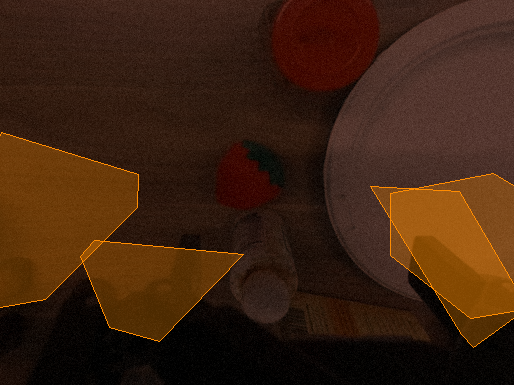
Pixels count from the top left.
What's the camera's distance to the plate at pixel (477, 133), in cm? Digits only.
28.5

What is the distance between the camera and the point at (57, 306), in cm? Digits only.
33.2

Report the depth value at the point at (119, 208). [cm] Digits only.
30.1

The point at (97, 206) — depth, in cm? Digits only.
30.0

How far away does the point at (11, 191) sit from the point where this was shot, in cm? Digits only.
29.4

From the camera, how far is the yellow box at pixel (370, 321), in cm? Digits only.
31.0

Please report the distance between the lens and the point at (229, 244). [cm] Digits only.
31.3

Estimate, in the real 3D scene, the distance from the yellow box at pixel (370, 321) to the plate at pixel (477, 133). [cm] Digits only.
15.8

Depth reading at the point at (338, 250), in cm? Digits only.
31.7

